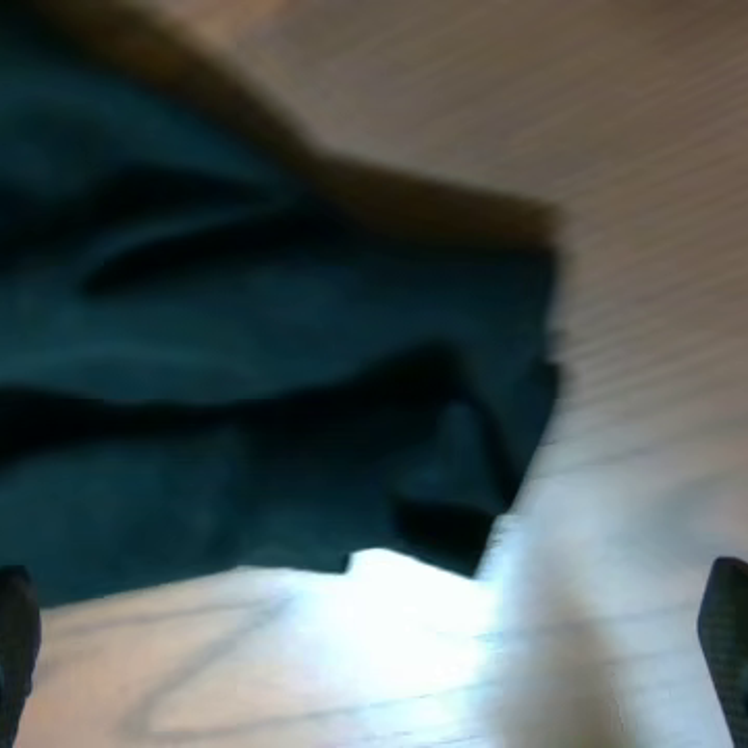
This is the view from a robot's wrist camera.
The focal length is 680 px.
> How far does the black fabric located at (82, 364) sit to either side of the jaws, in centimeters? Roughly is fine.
Left 9 cm
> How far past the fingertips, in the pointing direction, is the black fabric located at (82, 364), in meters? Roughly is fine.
0.12 m
